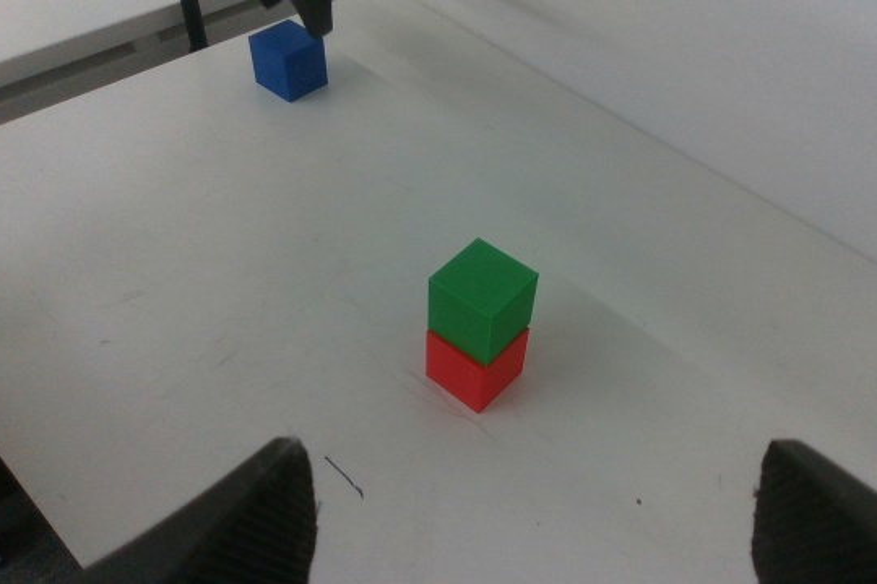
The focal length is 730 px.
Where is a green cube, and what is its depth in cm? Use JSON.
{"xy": [484, 284], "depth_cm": 45.1}
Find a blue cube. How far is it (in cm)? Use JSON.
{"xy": [289, 57], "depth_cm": 69.6}
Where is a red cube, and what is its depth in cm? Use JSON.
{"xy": [476, 382], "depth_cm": 48.6}
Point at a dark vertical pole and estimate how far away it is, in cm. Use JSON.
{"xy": [195, 38], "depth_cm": 86.3}
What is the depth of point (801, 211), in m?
0.681
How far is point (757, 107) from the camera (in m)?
0.659
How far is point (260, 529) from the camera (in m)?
0.094
